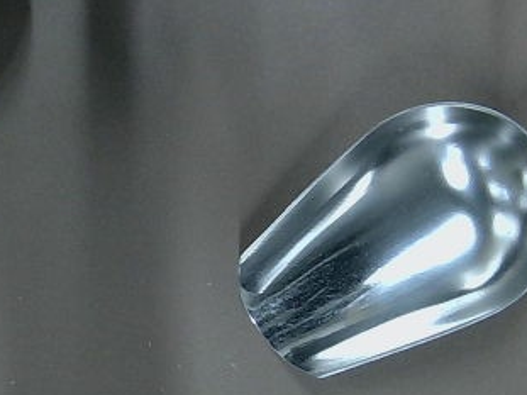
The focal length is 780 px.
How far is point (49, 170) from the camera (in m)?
0.40
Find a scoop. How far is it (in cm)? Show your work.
Location: (427, 229)
Opposite edges: (452, 102), (524, 292)
Apparent size = √((524 − 452)² + (292 − 102)²) = 203 px
Real size ≈ 8.9 cm
Depth = focal length × real size / apparent size = 780 × 8.9 / 203 = 34.2 cm
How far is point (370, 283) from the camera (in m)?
0.37
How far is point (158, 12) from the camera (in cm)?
39.2
